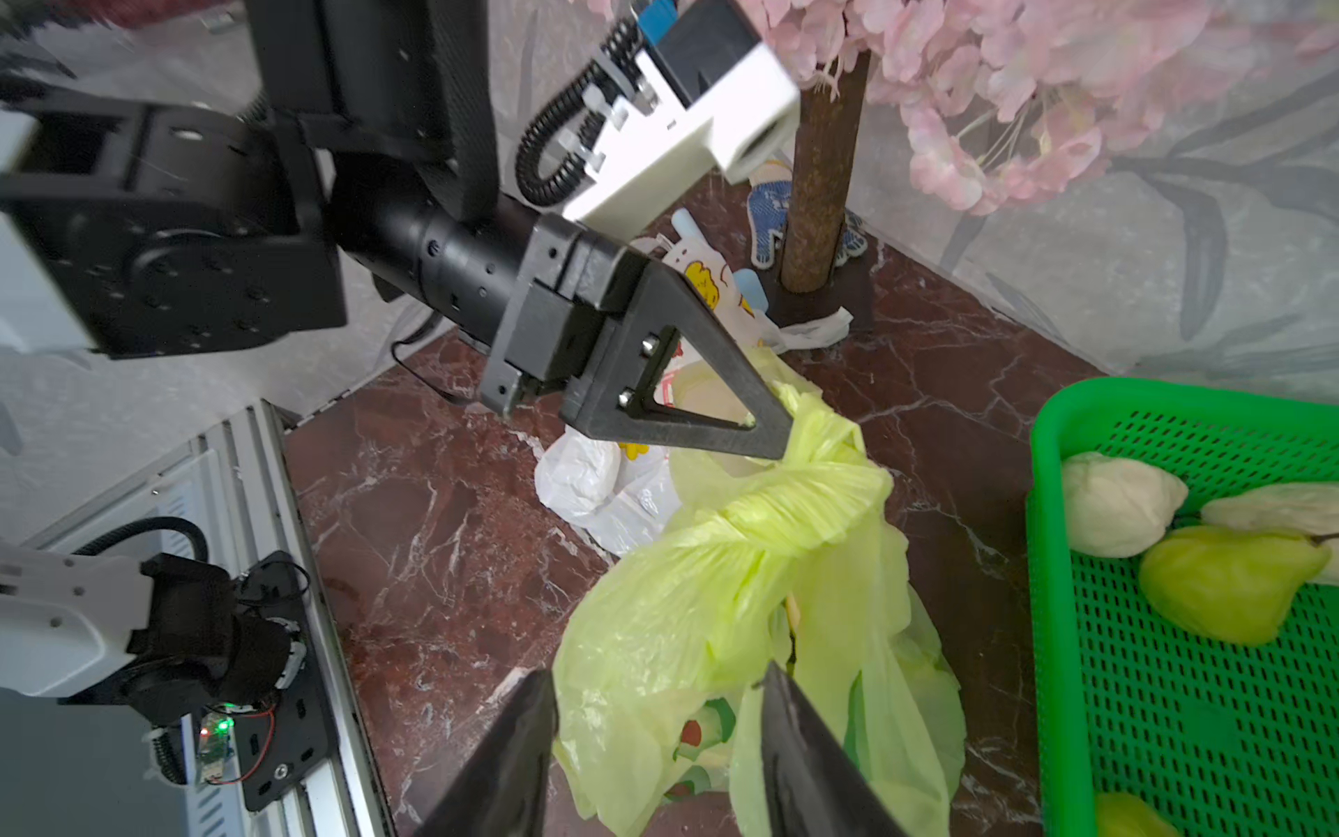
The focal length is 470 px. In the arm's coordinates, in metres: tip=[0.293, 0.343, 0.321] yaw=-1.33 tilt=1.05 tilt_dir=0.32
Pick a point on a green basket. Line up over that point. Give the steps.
Green basket: at (1178, 719)
Spot straight below the gripper: (687, 713)
Offset right in the image ≈ 0.311 m
Offset up in the image ≈ 0.010 m
Image right, in the arm's axes = (cos(yaw), sin(yaw)) = (cos(-1.33), sin(-1.33)) = (0.238, -0.971)
Image up, in the arm's axes = (-sin(yaw), cos(yaw)) = (0.971, 0.238)
Move = offset right * image right + offset up * image up = 0.311 * (0.238, -0.971) + 0.010 * (0.971, 0.238) = (0.084, -0.300) m
Goal = tip + move = (0.293, 0.343) + (0.084, -0.300) = (0.377, 0.043) m
Length of the move = sqrt(0.084^2 + (-0.300)^2) = 0.312 m
Lined up already (within 0.02 m)? 0.312 >= 0.02, so no
